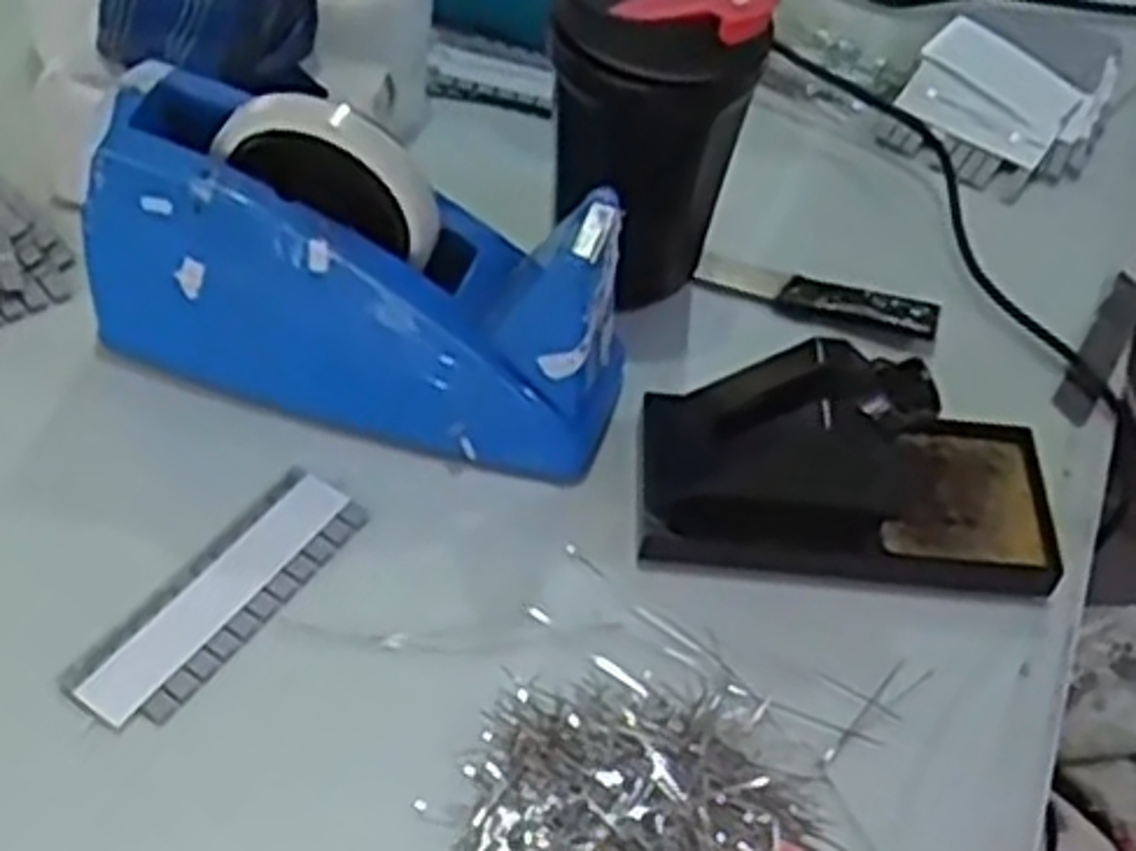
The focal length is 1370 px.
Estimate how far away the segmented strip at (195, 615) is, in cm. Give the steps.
Opposite edges: (96, 717), (340, 488)
Actual span ≈ 12.3 cm
Span in the image = √((340 − 96)² + (717 − 488)²) = 335 px
Distance = focal length × actual span ÷ span in the image = 1370 × 12.3 ÷ 335 = 50.3 cm
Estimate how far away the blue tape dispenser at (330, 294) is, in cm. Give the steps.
Opposite edges: (82, 202), (623, 358)
Actual span ≈ 22.0 cm
Span in the image = √((623 − 82)² + (358 − 202)²) = 563 px
Distance = focal length × actual span ÷ span in the image = 1370 × 22.0 ÷ 563 = 53.5 cm
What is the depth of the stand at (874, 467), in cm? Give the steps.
Opposite edges: (641, 443), (1045, 480)
Actual span ≈ 15.5 cm
Span in the image = √((1045 − 641)² + (480 − 443)²) = 406 px
Distance = focal length × actual span ÷ span in the image = 1370 × 15.5 ÷ 406 = 52.3 cm
